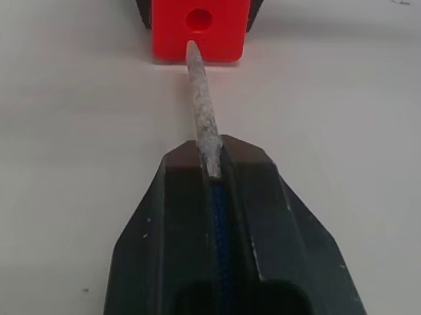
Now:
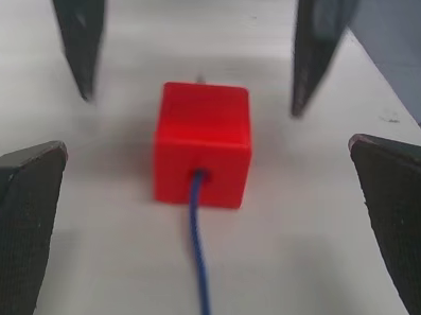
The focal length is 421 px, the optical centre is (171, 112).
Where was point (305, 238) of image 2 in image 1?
[298, 96]
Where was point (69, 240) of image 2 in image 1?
[61, 88]
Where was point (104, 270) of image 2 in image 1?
[93, 114]
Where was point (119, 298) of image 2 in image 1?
[106, 136]
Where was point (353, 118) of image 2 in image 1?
[363, 0]
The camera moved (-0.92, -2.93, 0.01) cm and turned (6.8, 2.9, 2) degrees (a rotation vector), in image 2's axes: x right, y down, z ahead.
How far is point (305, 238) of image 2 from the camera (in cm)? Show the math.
In image 1: (298, 96)
Lens distortion: small
Corrected for the turn = (298, 96) rotated by (-6.8, -2.9, -2) degrees = (276, 142)
Shift in y = 142 - 238 = -96 px
Pixels from centre = 142 - 112 = 30 px
Depth = (focal length * move down - pixels from centre * move ahead) / shift = (421 * (-2.93) - 30 * 0.01) / (-96) = (-1233.53 - 0.3) / (-96) = -1233.83 / (-96) = 12.9 cm
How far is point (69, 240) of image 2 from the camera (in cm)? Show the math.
In image 1: (61, 88)
Lens distortion: small
Corrected for the turn = (61, 88) rotated by (-6.8, -2.9, -2) degrees = (38, 142)
Shift in y = 142 - 240 = -98 px
Pixels from centre = 142 - 112 = 30 px
Depth = (focal length * move down - pixels from centre * move ahead) / shift = (421 * (-2.93) - 30 * 0.01) / (-98) = (-1233.53 - 0.3) / (-98) = -1233.83 / (-98) = 12.6 cm
